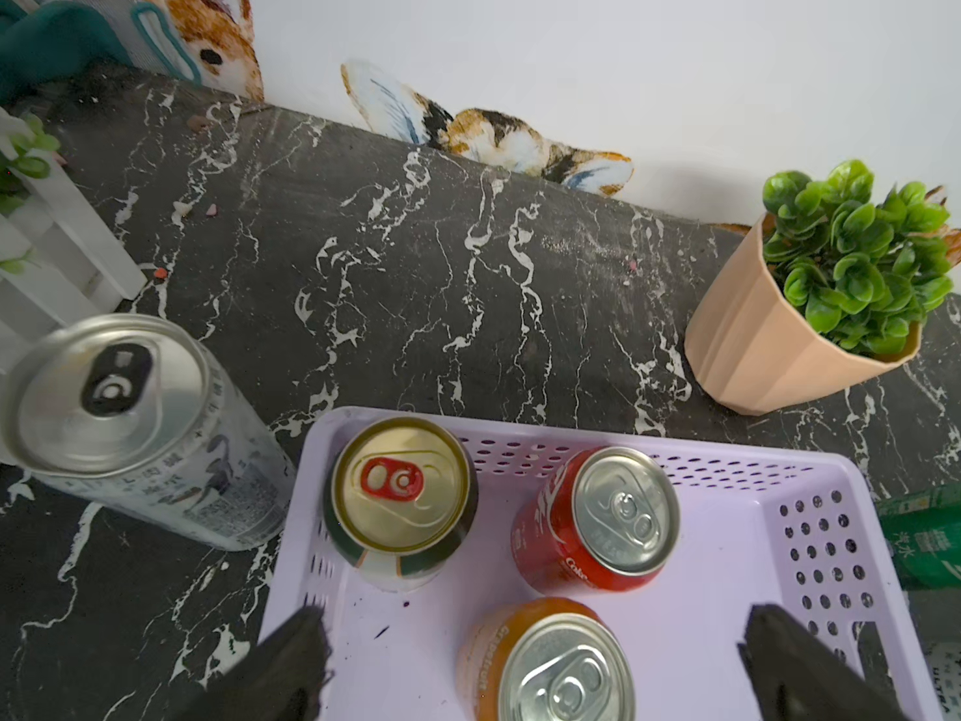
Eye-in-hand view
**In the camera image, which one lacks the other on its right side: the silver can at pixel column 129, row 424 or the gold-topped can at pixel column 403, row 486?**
The gold-topped can.

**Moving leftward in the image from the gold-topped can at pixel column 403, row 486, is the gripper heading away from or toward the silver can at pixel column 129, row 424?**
Toward.

